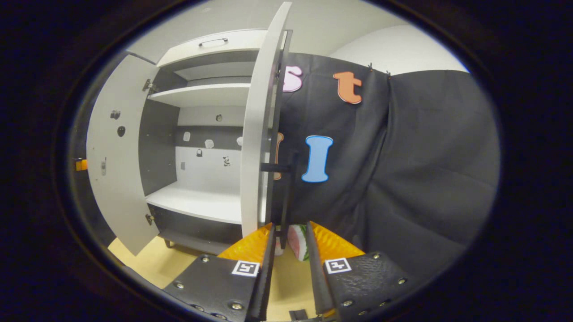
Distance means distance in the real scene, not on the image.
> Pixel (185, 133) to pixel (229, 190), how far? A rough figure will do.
13 inches
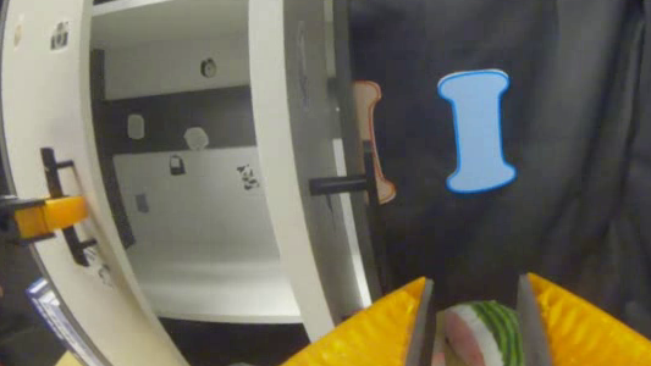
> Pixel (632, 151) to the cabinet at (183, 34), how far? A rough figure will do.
35 inches
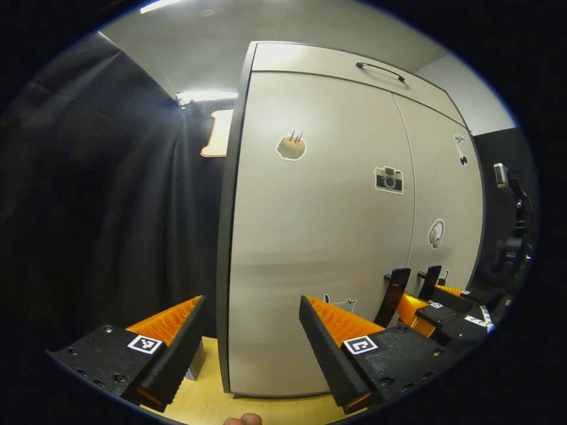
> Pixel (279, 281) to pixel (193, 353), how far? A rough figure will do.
6 inches
